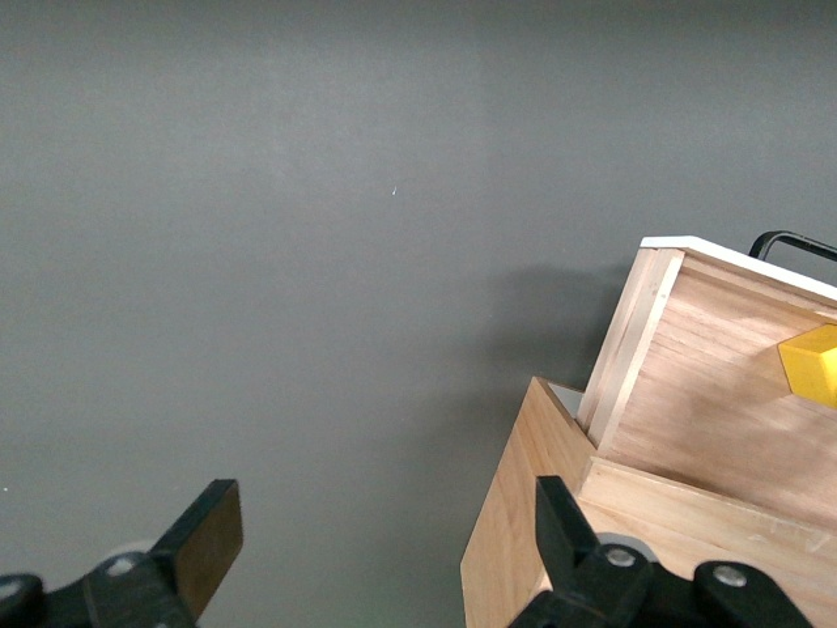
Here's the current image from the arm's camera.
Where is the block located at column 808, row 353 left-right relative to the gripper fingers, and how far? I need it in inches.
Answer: right by 12.6 inches
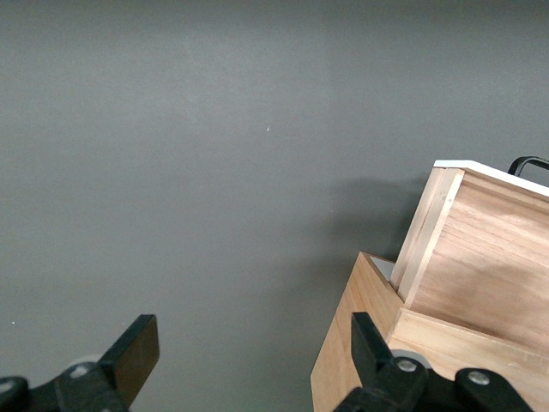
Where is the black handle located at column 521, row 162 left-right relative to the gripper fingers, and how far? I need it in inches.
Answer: right by 11.7 inches
